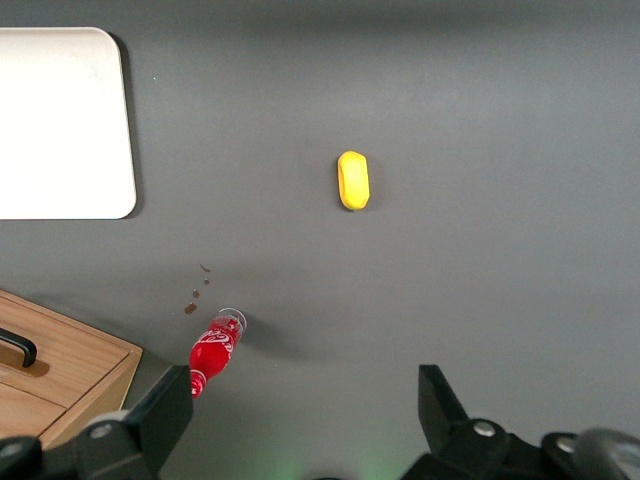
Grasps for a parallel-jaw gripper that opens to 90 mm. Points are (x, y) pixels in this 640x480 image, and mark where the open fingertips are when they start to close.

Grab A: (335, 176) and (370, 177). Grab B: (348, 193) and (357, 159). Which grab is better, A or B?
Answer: A

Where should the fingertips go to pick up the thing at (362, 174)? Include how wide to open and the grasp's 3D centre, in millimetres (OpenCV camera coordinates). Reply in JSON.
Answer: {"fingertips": [[332, 181], [373, 179]], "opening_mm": 60, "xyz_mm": [41, -87, 562]}

